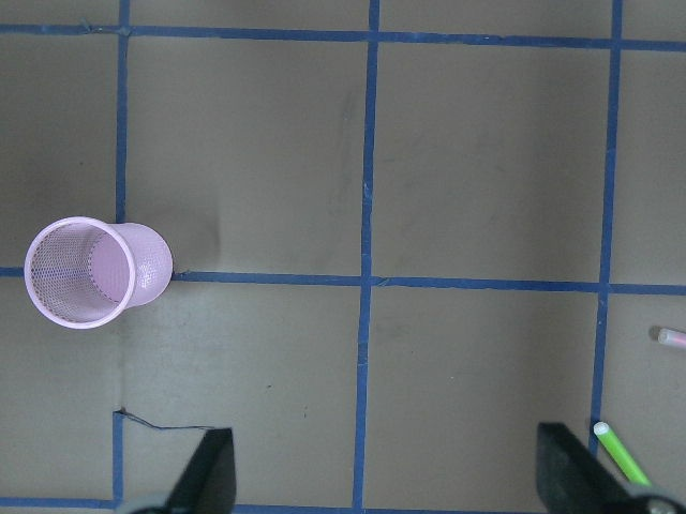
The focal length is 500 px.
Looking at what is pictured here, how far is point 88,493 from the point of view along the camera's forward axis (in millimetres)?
507

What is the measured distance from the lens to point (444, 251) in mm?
496

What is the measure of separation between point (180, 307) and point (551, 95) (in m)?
0.424

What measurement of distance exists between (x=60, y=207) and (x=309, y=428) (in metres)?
0.334

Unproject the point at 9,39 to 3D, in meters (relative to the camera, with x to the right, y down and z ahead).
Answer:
(-0.334, -0.211, 0.482)

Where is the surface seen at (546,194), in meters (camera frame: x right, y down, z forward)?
(0.196, -0.059, 0.493)

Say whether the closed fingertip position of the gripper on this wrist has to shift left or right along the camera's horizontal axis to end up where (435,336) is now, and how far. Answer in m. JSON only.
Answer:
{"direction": "right", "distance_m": 0.076}

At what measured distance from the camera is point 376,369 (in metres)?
0.502

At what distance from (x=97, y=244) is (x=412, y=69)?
35.5 cm

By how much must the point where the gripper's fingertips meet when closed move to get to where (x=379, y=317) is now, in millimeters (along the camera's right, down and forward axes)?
(20, 4, 339)

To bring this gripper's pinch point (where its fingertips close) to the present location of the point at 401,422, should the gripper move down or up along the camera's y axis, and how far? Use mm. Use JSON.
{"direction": "down", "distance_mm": 112}

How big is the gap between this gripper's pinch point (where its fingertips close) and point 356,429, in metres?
0.366

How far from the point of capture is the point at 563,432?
0.137 meters

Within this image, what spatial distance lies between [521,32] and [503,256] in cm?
22.0

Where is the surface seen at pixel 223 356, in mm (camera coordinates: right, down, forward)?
(-127, 104, 500)

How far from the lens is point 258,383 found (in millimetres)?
502

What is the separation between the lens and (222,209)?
492 millimetres

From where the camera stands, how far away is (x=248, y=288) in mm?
497

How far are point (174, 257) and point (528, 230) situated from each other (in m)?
0.355

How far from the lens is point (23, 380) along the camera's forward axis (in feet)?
1.642

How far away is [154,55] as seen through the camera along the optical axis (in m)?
0.484

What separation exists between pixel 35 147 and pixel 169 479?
0.360m
